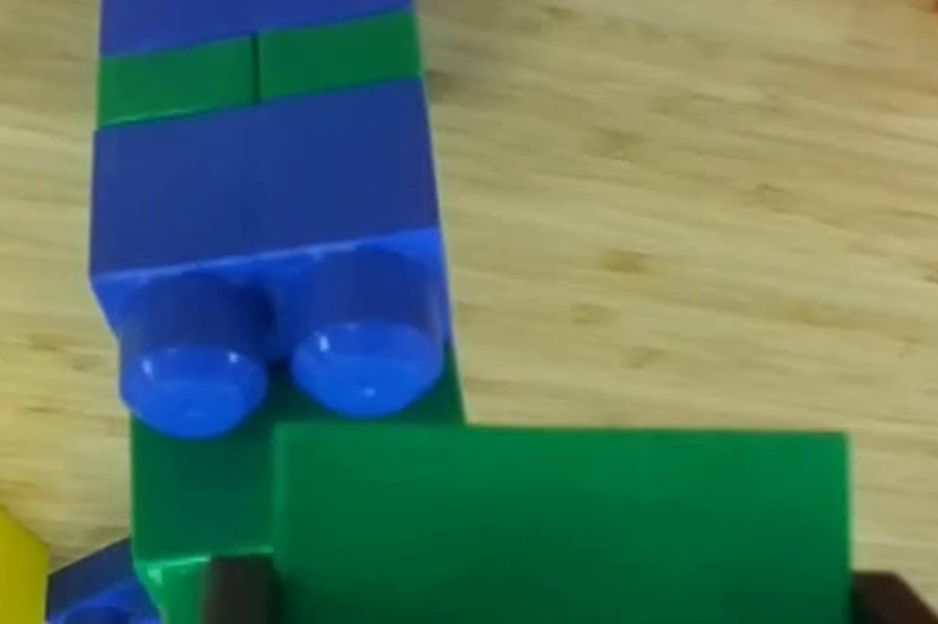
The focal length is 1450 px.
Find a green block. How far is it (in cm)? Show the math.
Position in the image: (328, 58)
Endpoints: (259, 67), (418, 43)
Apparent size = √((418 − 259)² + (67 − 43)²) = 161 px
Real size ≈ 3.1 cm
Distance from the camera = focal length × real size ÷ apparent size = 1450 × 3.1 ÷ 161 = 27.9 cm
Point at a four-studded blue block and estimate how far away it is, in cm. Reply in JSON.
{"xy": [99, 609], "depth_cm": 51.7}
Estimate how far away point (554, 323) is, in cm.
42.7
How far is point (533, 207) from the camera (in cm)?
38.7
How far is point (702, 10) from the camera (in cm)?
33.3
